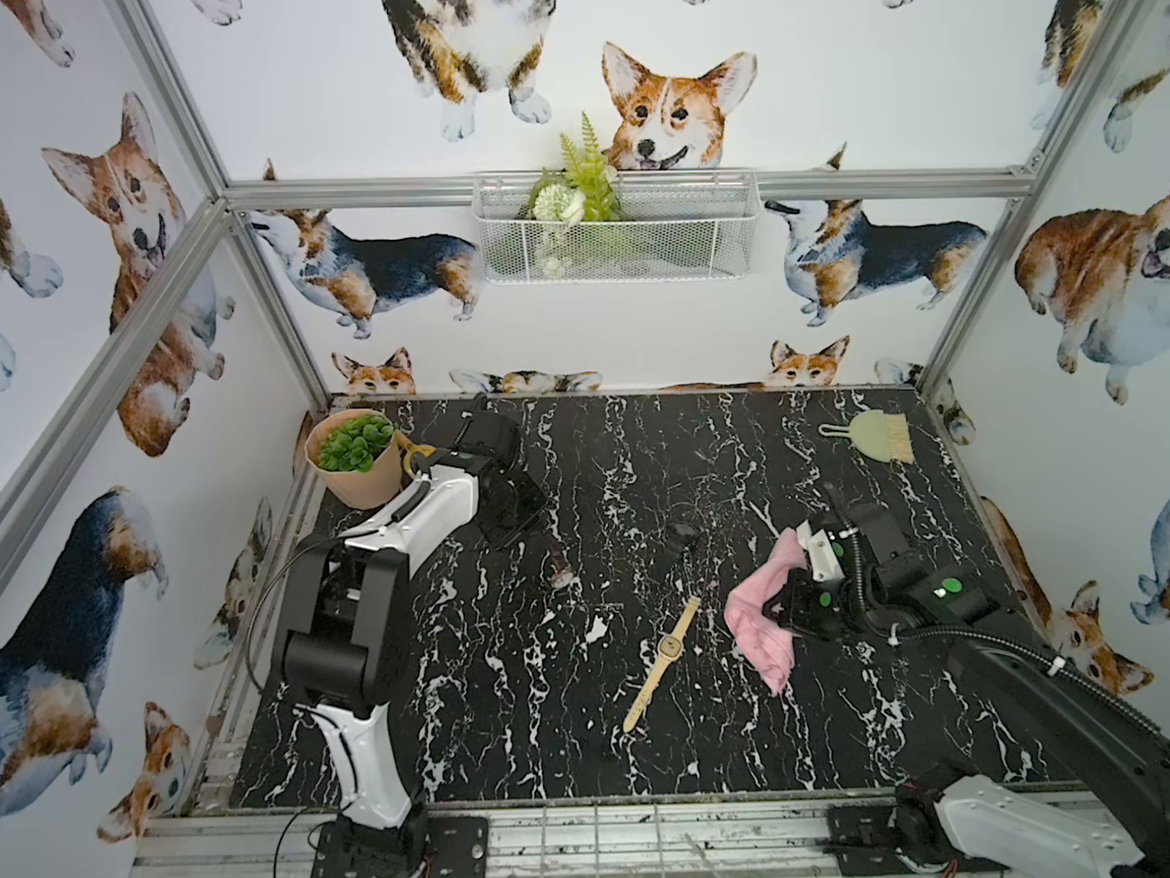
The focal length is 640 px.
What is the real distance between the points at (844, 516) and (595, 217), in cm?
50.4
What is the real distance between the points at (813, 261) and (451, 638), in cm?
83.3
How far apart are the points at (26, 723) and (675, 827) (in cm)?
68.7
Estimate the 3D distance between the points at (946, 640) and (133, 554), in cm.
86.9
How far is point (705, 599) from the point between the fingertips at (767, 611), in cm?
17.3
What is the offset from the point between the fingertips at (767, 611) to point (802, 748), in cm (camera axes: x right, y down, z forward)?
5.2, 18.5, 2.9
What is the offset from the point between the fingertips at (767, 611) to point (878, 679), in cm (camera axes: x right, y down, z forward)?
17.4, 11.5, 8.0
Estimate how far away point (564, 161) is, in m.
0.812
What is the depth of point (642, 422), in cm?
120.1
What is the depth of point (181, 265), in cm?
81.6
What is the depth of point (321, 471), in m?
0.981
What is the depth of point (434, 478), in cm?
66.1
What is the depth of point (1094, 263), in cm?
87.4
